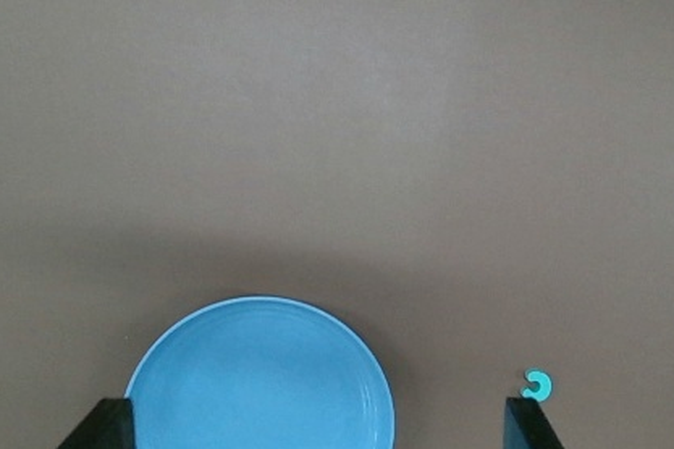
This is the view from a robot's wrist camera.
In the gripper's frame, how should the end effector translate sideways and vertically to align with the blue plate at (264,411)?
left 0.063 metres / down 0.144 metres
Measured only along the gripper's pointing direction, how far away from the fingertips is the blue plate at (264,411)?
0.298 metres
